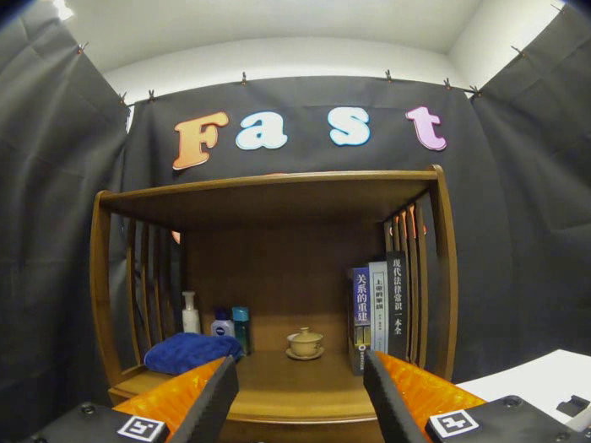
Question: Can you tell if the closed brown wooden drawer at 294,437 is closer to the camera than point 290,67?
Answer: Yes

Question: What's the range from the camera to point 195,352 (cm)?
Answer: ~48.3 centimetres

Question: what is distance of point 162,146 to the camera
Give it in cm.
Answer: ~129.4 centimetres

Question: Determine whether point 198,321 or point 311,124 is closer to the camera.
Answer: Point 198,321

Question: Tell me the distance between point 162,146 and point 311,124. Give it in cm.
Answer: ~77.4 centimetres

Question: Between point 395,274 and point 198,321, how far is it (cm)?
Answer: ~52.9 centimetres

